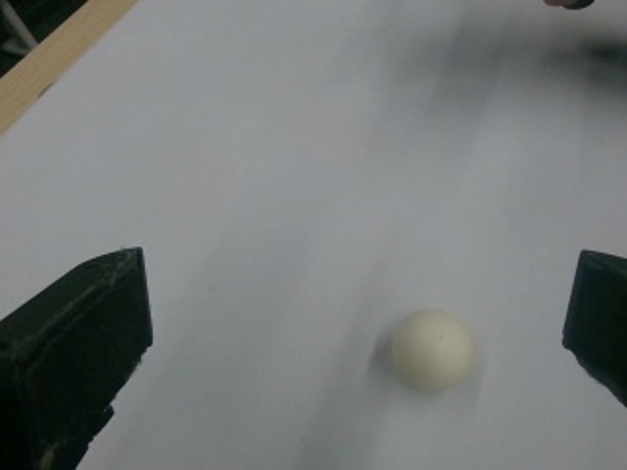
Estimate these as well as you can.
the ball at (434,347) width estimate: 3.8cm
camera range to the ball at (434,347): 20.1cm
